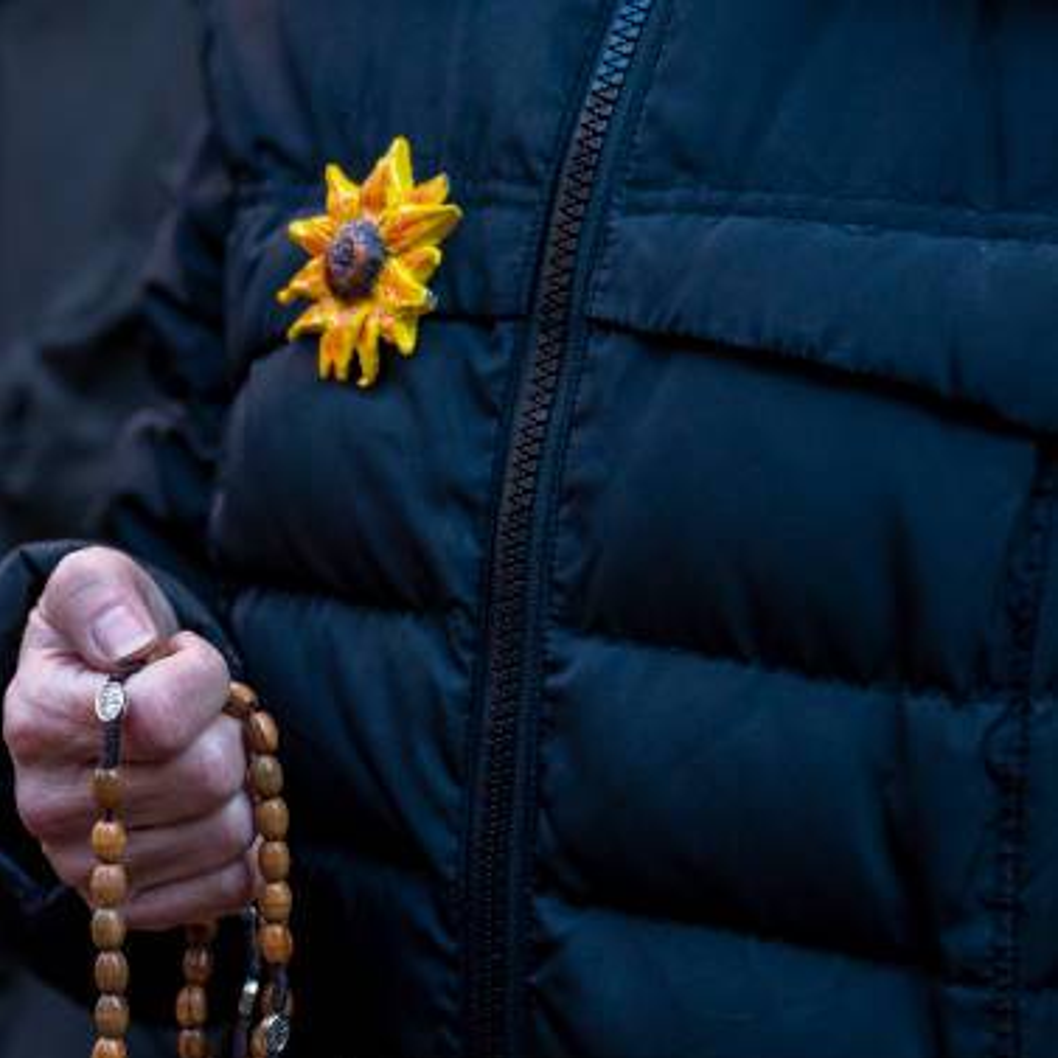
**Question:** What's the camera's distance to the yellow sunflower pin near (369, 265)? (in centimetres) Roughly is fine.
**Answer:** The depth at the yellow sunflower pin near (369, 265) is 95 cm.

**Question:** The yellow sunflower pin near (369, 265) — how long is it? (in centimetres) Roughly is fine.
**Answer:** The overall length of the yellow sunflower pin near (369, 265) works out to 6 cm.

